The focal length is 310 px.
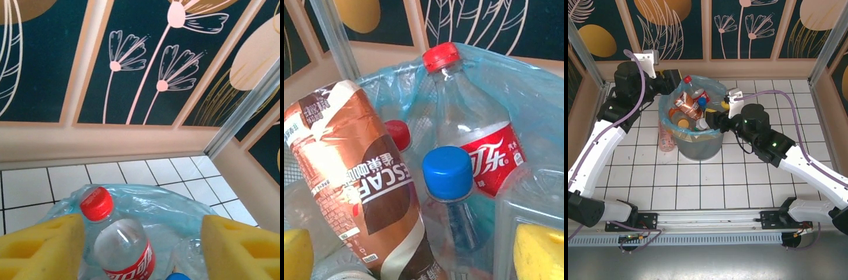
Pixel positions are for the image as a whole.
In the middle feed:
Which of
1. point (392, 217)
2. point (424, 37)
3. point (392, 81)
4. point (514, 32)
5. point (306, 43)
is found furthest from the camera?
point (306, 43)

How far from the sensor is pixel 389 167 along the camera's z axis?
178 mm

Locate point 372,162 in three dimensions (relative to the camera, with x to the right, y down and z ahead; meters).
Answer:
(-0.029, 0.013, 0.174)

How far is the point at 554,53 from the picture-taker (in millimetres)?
547

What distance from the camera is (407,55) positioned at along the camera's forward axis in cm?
73.7

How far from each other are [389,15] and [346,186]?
60.0 cm

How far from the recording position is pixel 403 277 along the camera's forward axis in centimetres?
17.1

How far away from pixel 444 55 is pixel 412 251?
0.151 meters

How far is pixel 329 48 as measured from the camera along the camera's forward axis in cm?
81.4

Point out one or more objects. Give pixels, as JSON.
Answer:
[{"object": "light-blue bag", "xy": [563, 132]}]

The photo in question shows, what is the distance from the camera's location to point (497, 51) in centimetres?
60.2

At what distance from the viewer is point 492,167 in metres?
0.240

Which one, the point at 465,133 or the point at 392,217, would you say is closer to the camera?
the point at 392,217

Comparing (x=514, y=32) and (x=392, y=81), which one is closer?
(x=392, y=81)

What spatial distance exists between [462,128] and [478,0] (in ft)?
1.293

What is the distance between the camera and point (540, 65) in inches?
22.61

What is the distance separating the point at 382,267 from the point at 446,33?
1.816 ft

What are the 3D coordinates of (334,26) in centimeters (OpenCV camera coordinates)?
(-23.1, -29.3, 78.5)
